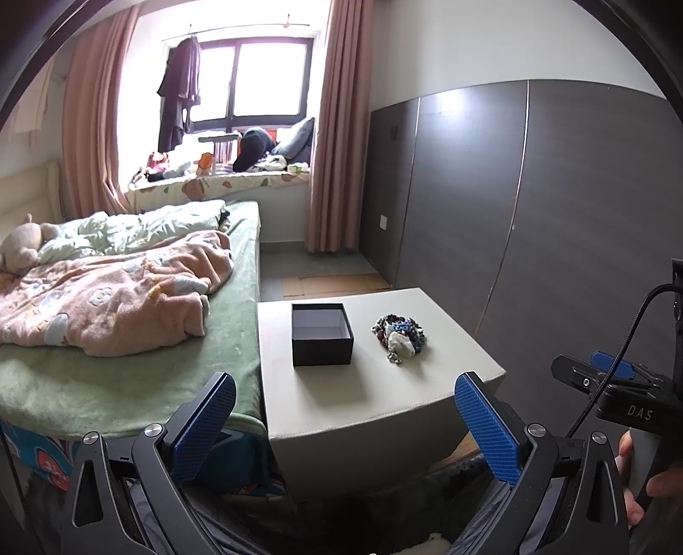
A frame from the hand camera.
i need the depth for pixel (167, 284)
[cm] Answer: 46.0 centimeters.
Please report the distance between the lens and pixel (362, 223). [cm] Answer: 208.2 centimeters.
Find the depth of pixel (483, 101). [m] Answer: 0.703 meters.
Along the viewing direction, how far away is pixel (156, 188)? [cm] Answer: 151.3 centimeters.
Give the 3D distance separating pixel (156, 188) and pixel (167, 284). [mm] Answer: 1706 millimeters.
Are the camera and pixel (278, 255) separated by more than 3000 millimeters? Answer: No.
